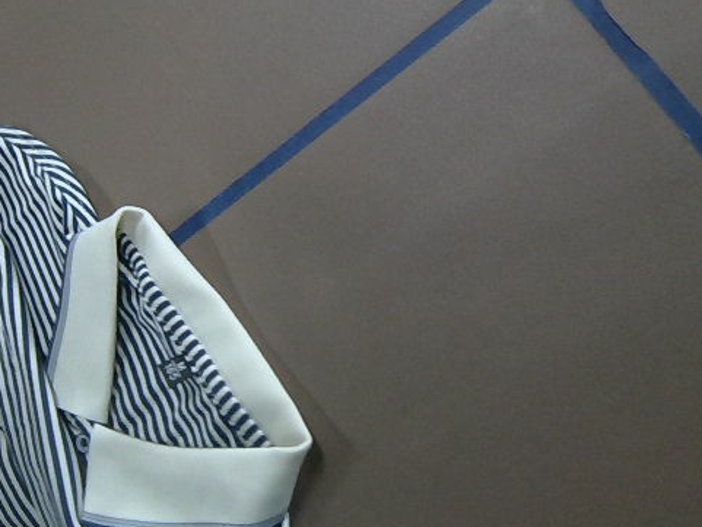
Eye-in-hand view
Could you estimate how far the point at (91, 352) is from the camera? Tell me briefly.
0.351 metres, roughly.
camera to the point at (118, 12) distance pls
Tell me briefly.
0.412 metres, roughly.
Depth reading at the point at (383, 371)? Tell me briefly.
Maybe 0.308 metres.
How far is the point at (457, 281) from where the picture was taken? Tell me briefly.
Estimated at 0.302 metres.
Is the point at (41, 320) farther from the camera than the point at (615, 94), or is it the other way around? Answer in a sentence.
The point at (41, 320) is deeper.
